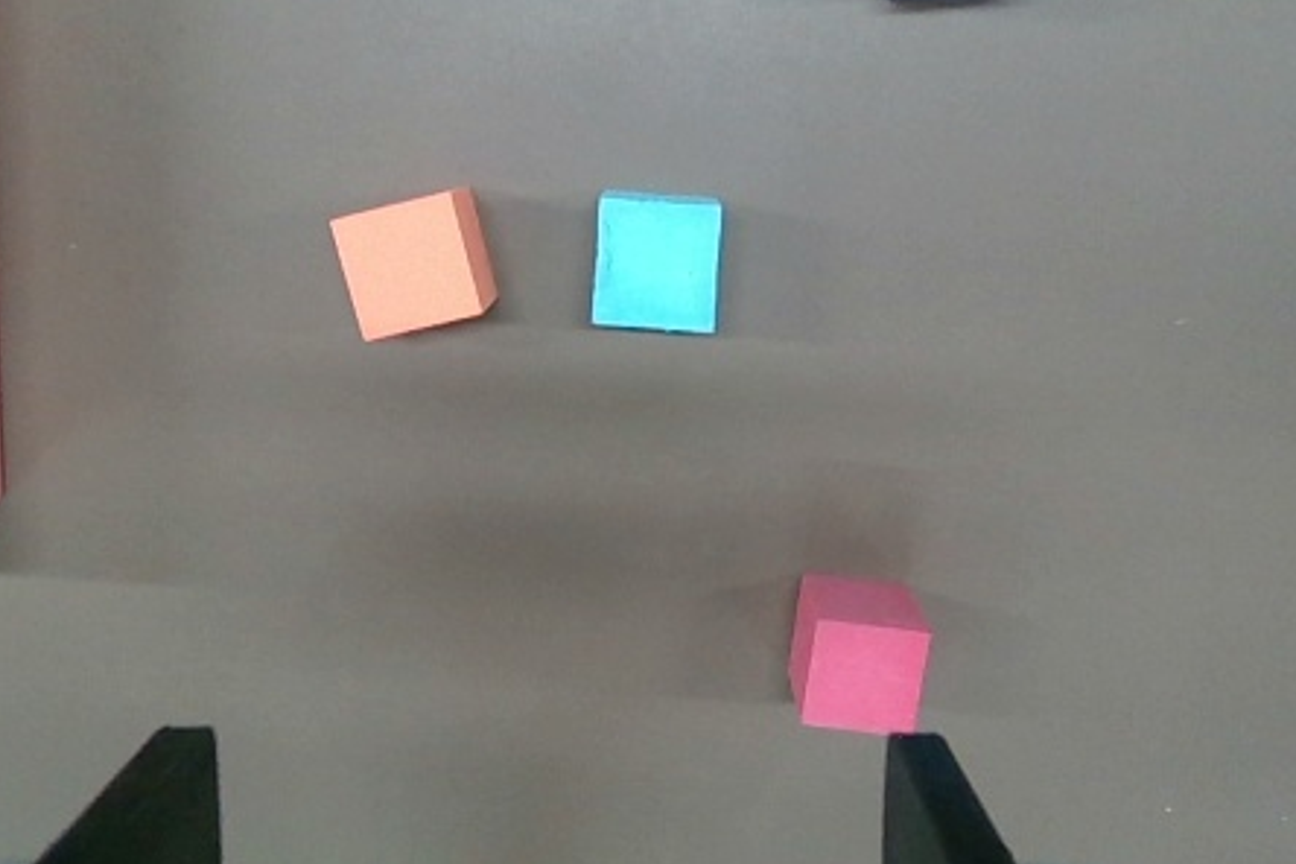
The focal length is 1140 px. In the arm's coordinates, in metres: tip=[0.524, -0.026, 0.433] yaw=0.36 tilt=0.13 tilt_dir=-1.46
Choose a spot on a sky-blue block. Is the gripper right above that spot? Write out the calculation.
Sky-blue block: pixel (661, 243)
Spot straight below the gripper: (631, 292)
Offset right in the picture ≈ 0.014 m
Offset up in the picture ≈ 0.024 m
Picture right, in the arm's axes = (cos(yaw), sin(yaw)) = (cos(0.36), sin(0.36)) = (0.936, 0.352)
Picture up, in the arm's axes = (-sin(yaw), cos(yaw)) = (-0.352, 0.936)
Move = offset right × picture right + offset up × picture up = 0.014 × (0.936, 0.352) + 0.024 × (-0.352, 0.936) = (0.005, 0.027) m
Target = tip + move = (0.524, -0.026) + (0.005, 0.027) = (0.529, 0.001) m
Length of the move = √(0.005² + 0.027²) = 0.027 m
Lined up (within 0.02 m)? 0.027 ≥ 0.02, so no
